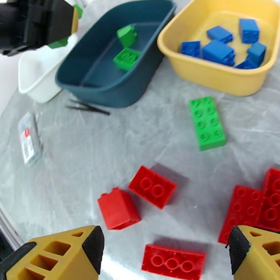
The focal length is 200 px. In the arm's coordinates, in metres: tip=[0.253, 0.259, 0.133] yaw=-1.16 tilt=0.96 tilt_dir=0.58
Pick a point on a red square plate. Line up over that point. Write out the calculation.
Red square plate: at (152, 186)
Where the gripper would land: (192, 232)
Offset right in the picture ≈ -0.041 m
Offset up in the picture ≈ 0.053 m
Picture right, in the arm's axes = (cos(yaw), sin(yaw)) = (cos(-1.16), sin(-1.16)) = (0.399, -0.917)
Picture up, in the arm's axes = (-sin(yaw), cos(yaw)) = (0.917, 0.399)
Move = offset right × picture right + offset up × picture up = -0.041 × (0.399, -0.917) + 0.053 × (0.917, 0.399) = (0.032, 0.059) m
New position = tip + move = (0.253, 0.259) + (0.032, 0.059) = (0.285, 0.318) m
Length of the move = √(0.032² + 0.059²) = 0.067 m
Lined up before moving (within 0.02 m)? 0.067 ≥ 0.02, so no
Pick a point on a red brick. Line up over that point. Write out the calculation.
Red brick: at (174, 261)
Where the gripper would land: (192, 232)
Offset right in the picture ≈ -0.018 m
Offset up in the picture ≈ -0.032 m
Picture right, in the arm's axes = (cos(yaw), sin(yaw)) = (cos(-1.16), sin(-1.16)) = (0.399, -0.917)
Picture up, in the arm's axes = (-sin(yaw), cos(yaw)) = (0.917, 0.399)
Move = offset right × picture right + offset up × picture up = -0.018 × (0.399, -0.917) + (-0.032) × (0.917, 0.399) = (-0.037, 0.004) m
New position = tip + move = (0.253, 0.259) + (-0.037, 0.004) = (0.216, 0.263) m
Length of the move = √((-0.037)² + 0.004²) = 0.037 m
Lined up before moving (within 0.02 m)? 0.037 ≥ 0.02, so no
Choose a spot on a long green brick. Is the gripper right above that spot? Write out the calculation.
Long green brick: at (207, 122)
Where the gripper would land: (192, 232)
Offset right in the picture ≈ 0.024 m
Offset up in the picture ≈ 0.124 m
Picture right, in the arm's axes = (cos(yaw), sin(yaw)) = (cos(-1.16), sin(-1.16)) = (0.399, -0.917)
Picture up, in the arm's axes = (-sin(yaw), cos(yaw)) = (0.917, 0.399)
Move = offset right × picture right + offset up × picture up = 0.024 × (0.399, -0.917) + 0.124 × (0.917, 0.399) = (0.123, 0.027) m
New position = tip + move = (0.253, 0.259) + (0.123, 0.027) = (0.376, 0.286) m
Length of the move = √(0.123² + 0.027²) = 0.126 m
Lined up (within 0.02 m)? 0.126 ≥ 0.02, so no
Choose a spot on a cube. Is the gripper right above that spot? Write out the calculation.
Cube: at (119, 208)
Where the gripper would land: (192, 232)
Offset right in the picture ≈ -0.075 m
Offset up in the picture ≈ 0.025 m
Picture right, in the arm's axes = (cos(yaw), sin(yaw)) = (cos(-1.16), sin(-1.16)) = (0.399, -0.917)
Picture up, in the arm's axes = (-sin(yaw), cos(yaw)) = (0.917, 0.399)
Move = offset right × picture right + offset up × picture up = -0.075 × (0.399, -0.917) + 0.025 × (0.917, 0.399) = (-0.007, 0.079) m
New position = tip + move = (0.253, 0.259) + (-0.007, 0.079) = (0.246, 0.338) m
Length of the move = √((-0.007)² + 0.079²) = 0.079 m
Lined up (within 0.02 m)? 0.079 ≥ 0.02, so no
